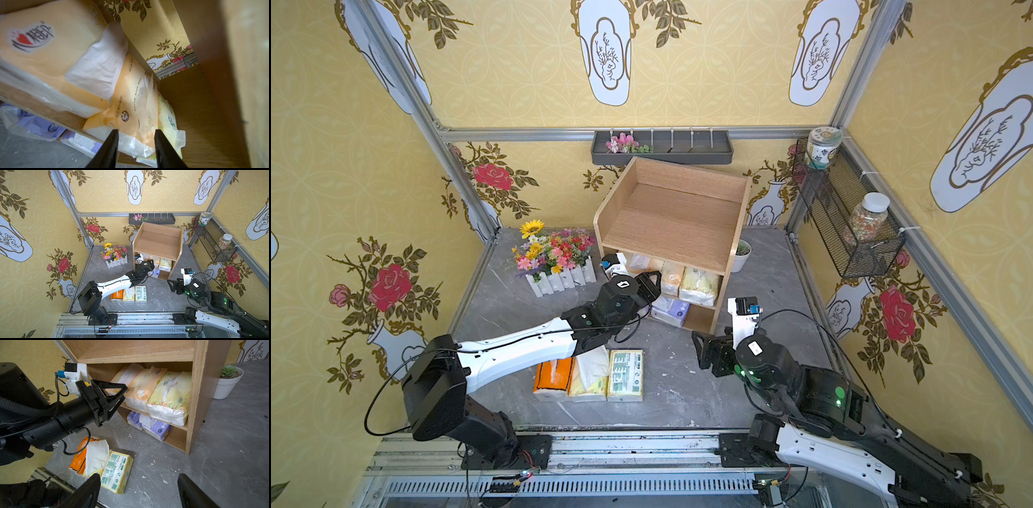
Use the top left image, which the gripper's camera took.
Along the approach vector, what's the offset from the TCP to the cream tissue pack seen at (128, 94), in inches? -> Estimated 1.6 in.
